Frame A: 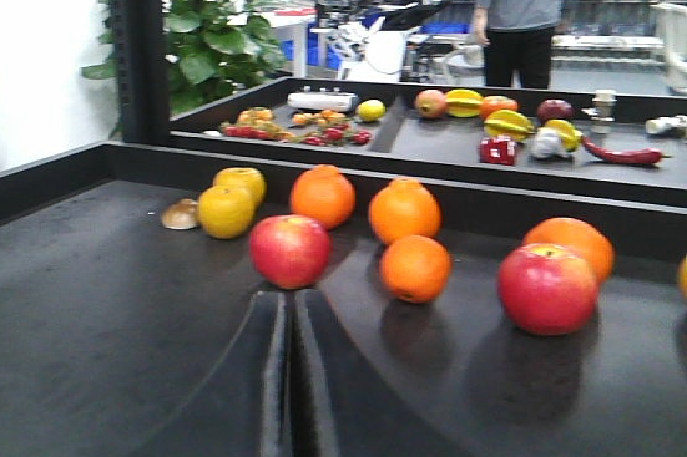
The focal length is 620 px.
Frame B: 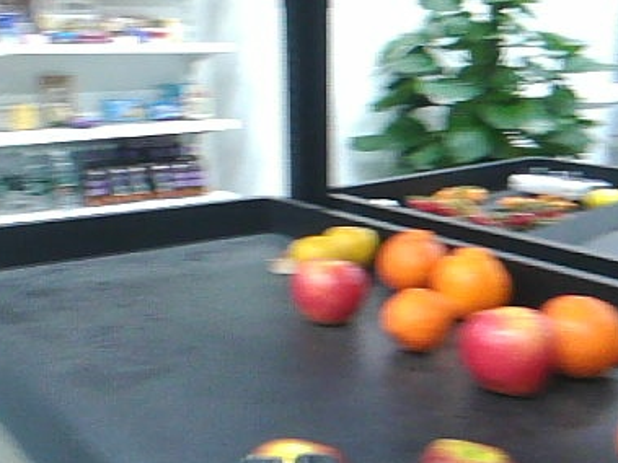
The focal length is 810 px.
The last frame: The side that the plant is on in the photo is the right.
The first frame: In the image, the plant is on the left.
